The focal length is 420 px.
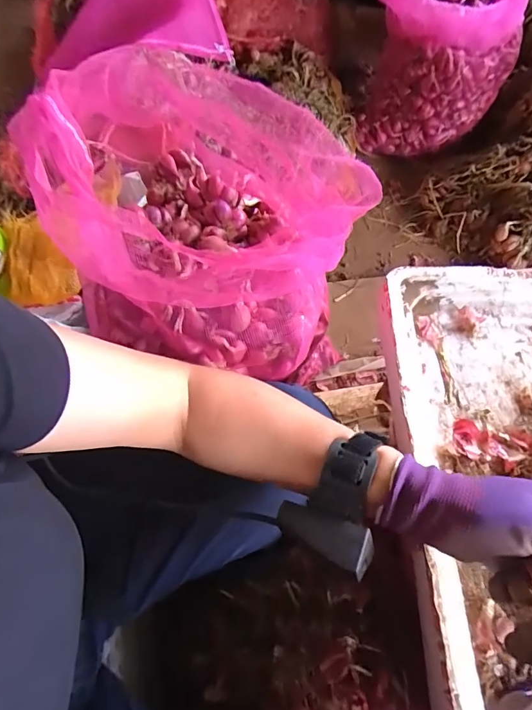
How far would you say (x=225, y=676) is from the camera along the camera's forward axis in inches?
17.63

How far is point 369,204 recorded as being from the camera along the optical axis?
383mm

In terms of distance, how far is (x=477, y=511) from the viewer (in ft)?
0.856

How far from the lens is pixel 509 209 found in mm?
962

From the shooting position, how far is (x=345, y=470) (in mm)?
294

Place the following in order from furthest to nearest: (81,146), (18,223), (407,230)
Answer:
(407,230) → (18,223) → (81,146)

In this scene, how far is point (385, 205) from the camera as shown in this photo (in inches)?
43.67

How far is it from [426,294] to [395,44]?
846 mm

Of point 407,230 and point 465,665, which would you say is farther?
point 407,230

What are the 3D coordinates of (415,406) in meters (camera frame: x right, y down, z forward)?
(0.149, 0.051, 0.406)

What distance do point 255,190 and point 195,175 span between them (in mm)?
76

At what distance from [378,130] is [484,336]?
35.46 inches

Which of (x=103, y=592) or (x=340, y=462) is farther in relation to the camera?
(x=103, y=592)

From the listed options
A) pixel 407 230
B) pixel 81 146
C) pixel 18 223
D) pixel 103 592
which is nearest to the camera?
pixel 103 592

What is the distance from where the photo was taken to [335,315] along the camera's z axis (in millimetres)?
955

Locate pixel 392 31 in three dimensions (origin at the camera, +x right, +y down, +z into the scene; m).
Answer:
(0.292, -0.737, 0.956)

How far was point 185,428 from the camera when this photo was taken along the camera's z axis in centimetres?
34.6

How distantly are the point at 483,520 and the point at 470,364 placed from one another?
0.757 feet

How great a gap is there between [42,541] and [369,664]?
0.379m

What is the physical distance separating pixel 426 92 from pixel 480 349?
0.857 m

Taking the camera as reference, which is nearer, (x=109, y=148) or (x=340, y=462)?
(x=340, y=462)

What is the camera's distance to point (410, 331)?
17.50 inches

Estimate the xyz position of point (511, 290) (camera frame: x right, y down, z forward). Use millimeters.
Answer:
(283, -74, 468)
